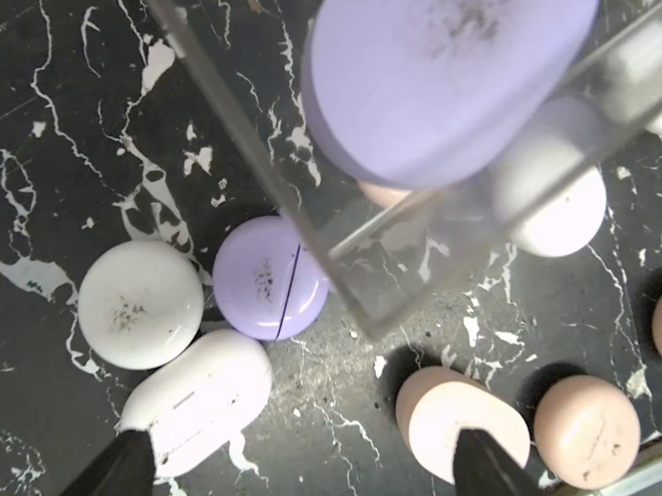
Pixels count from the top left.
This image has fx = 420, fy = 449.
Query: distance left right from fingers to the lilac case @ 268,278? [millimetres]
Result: It comes to 17 mm left.
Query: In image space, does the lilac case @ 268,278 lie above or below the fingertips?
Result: The lilac case @ 268,278 appears above the fingertips in the photo.
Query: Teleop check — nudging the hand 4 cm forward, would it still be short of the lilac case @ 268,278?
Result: yes
